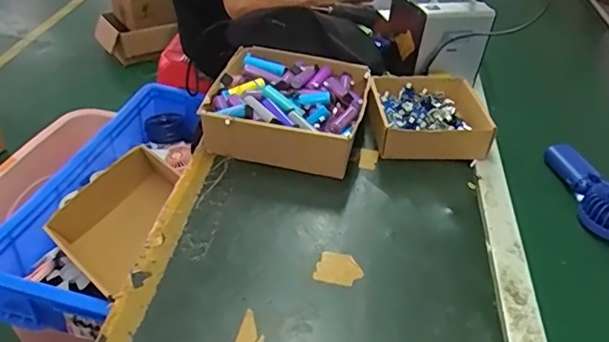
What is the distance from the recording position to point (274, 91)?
0.735 m

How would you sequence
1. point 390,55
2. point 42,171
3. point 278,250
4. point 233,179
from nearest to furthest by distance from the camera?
1. point 278,250
2. point 233,179
3. point 390,55
4. point 42,171

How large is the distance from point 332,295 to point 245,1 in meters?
0.708

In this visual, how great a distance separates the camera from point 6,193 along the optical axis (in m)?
1.054

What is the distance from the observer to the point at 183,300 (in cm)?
53.1

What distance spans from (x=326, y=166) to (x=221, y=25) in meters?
0.369

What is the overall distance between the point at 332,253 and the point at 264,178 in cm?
15.9

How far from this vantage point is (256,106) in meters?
0.687

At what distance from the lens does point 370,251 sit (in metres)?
0.599

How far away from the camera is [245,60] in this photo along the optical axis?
2.592ft

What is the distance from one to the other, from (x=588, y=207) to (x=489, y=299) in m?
0.226

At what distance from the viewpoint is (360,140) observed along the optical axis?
2.462ft

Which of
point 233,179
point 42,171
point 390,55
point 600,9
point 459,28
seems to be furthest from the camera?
point 600,9

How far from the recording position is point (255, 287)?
553 mm

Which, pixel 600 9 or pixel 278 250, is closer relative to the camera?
pixel 278 250

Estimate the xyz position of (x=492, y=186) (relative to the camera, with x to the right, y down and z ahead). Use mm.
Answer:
(256, 21, 696)

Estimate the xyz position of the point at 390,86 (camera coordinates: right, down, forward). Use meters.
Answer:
(0.135, -0.134, 0.812)

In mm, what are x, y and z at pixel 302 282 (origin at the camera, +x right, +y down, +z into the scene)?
(-2, 123, 562)

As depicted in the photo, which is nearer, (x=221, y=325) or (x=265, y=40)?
(x=221, y=325)

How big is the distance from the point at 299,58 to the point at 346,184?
0.777 feet

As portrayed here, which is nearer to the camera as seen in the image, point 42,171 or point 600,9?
point 42,171

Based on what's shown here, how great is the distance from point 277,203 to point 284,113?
132 millimetres

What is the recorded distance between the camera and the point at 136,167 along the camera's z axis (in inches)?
34.78
